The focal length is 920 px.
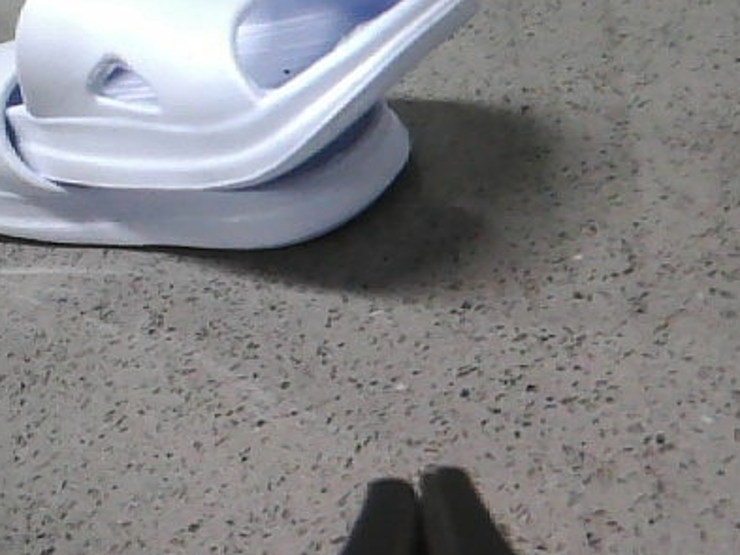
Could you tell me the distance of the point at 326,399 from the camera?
0.251m

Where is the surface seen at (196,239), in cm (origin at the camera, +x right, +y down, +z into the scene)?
(-5.8, -1.3, 31.6)

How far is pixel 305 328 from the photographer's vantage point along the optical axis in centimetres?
27.6

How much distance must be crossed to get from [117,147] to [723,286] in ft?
0.591

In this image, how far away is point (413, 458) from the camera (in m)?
0.227

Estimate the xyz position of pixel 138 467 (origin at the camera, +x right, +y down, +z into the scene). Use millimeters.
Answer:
(-63, 52, 255)

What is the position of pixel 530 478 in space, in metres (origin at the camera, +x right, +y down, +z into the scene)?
(0.037, 0.047, 0.212)

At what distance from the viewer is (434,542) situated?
93 millimetres

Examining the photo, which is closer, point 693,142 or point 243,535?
point 243,535

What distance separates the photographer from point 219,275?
0.309 m

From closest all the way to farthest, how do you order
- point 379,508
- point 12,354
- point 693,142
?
point 379,508 → point 693,142 → point 12,354

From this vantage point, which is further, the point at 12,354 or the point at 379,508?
the point at 12,354

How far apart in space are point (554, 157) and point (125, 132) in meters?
0.135

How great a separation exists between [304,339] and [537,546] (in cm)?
10.1

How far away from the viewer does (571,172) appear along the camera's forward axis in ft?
0.960

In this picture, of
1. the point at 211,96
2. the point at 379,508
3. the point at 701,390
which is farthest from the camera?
the point at 211,96

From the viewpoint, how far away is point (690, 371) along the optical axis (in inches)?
8.66

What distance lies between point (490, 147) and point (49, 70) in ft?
0.462

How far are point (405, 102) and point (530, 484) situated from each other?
0.187m

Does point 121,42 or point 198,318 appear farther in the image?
point 198,318

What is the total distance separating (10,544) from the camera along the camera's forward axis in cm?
24.9

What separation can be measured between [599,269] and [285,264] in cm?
10.3

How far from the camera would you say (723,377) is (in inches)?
8.50
